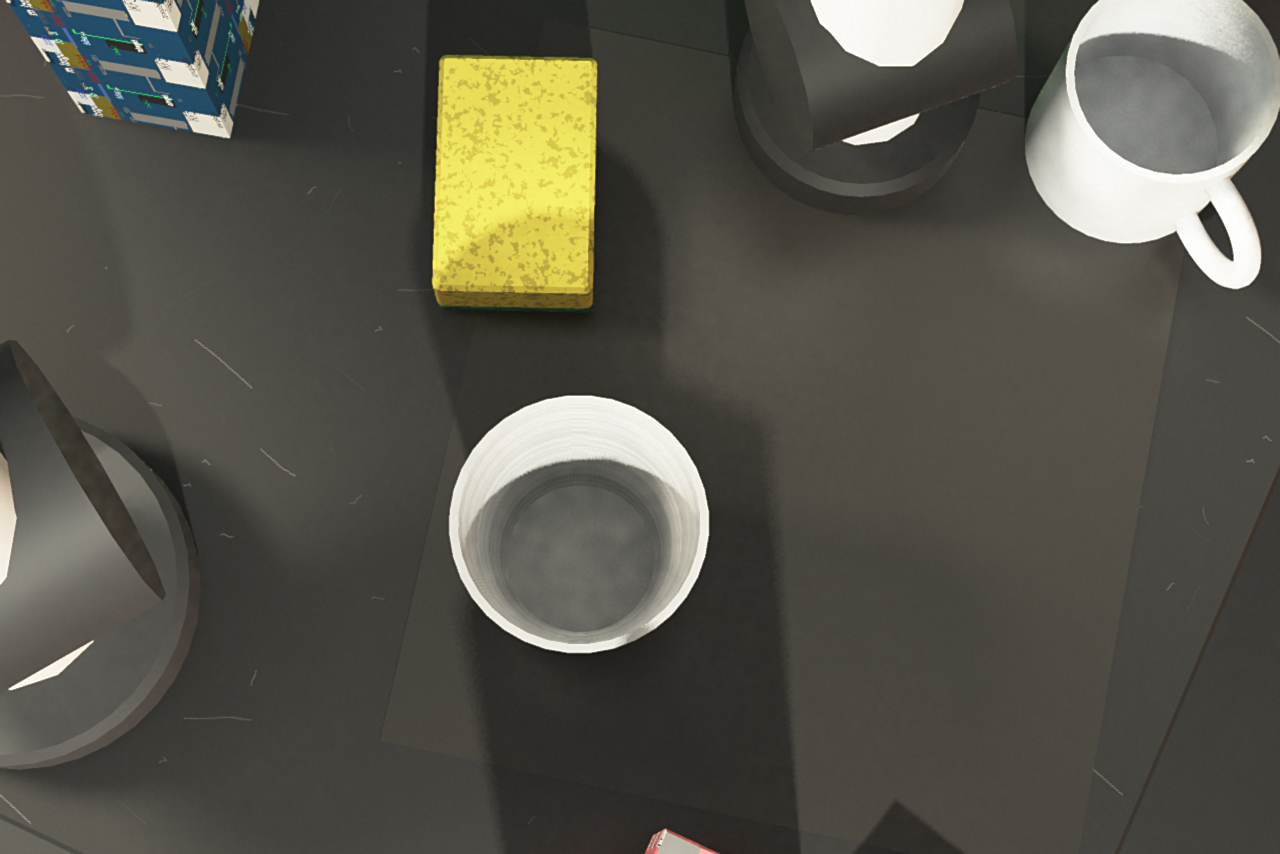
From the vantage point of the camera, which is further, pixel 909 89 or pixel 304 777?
pixel 304 777

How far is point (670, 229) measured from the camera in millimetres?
977

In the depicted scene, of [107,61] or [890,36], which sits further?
[107,61]

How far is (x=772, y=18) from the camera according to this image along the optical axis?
2.870 ft

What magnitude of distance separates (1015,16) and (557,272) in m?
0.222

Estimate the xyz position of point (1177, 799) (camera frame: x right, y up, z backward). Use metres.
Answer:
(0.365, -0.253, -1.658)

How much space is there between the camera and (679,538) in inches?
35.18

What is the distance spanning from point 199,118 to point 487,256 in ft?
0.423

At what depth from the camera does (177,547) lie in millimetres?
918

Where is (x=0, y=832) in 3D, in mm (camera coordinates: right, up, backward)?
(-430, -272, -1640)

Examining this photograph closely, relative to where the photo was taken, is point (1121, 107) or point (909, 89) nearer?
point (909, 89)

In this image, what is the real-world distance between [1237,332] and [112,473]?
0.444m

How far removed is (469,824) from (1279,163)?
1.371 feet

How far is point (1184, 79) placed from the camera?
3.243 feet

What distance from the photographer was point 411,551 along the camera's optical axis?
95.3 cm

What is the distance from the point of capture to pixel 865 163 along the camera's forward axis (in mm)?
948

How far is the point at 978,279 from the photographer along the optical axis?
0.976m

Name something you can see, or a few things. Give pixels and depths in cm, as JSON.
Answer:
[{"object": "mug", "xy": [1158, 119], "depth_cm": 98.5}]
